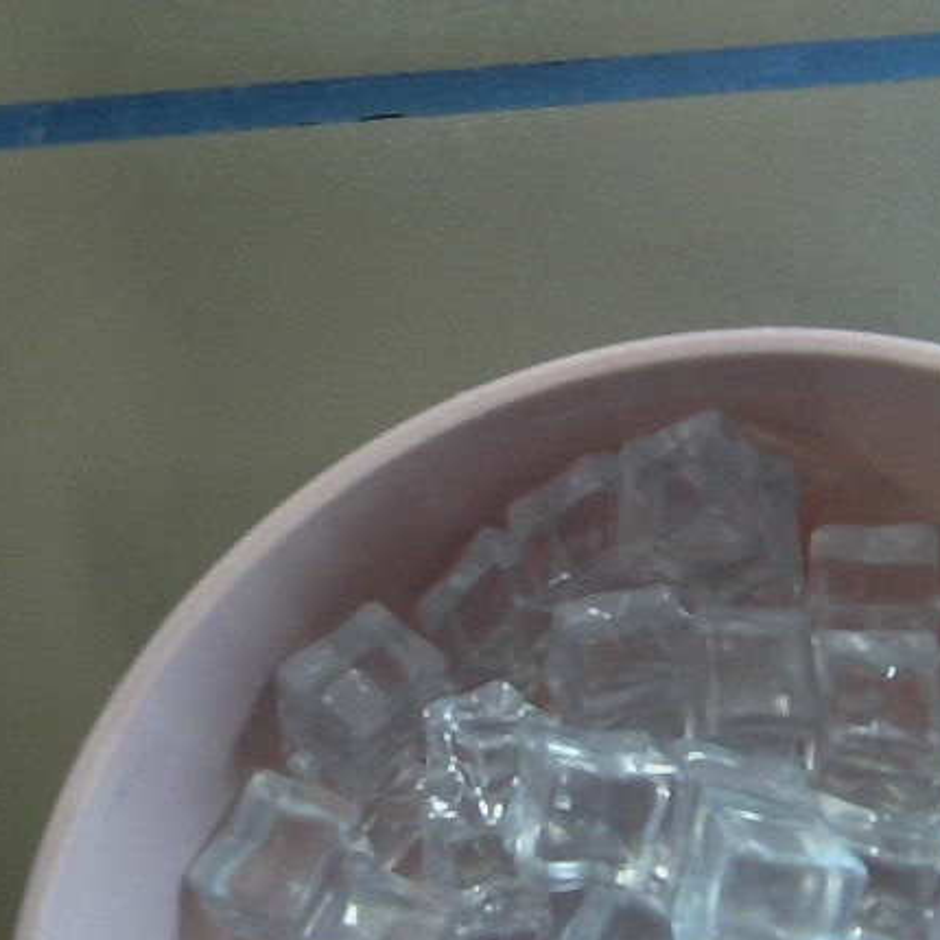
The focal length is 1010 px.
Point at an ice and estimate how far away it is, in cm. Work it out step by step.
Pixel: (263, 875)
Edge pixels: (224, 826), (328, 890)
Size in the image = √((328 - 224)² + (890 - 826)²) = 122 px
True size ≈ 2.2 cm
Distance from the camera = focal length × true size / size in the image = 1010 × 2.2 / 122 = 18.2 cm
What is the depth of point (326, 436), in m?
0.23
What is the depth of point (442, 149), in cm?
22.9
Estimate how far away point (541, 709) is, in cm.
18.4
